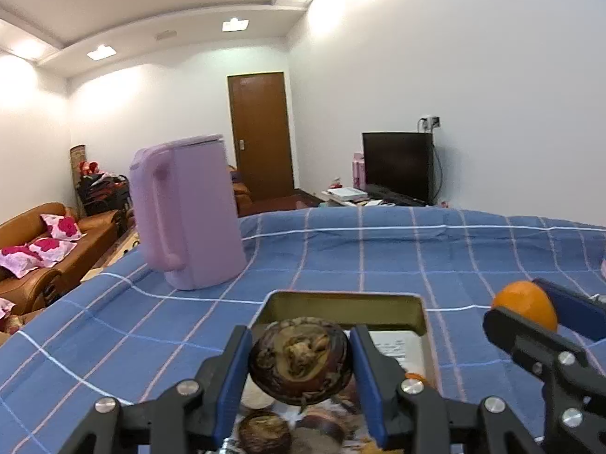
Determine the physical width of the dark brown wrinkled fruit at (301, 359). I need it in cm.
Roughly 4.1 centimeters

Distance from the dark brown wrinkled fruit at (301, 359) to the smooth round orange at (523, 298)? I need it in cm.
Roughly 10.5 centimeters

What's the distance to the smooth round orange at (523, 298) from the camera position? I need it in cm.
Roughly 10.1 centimeters

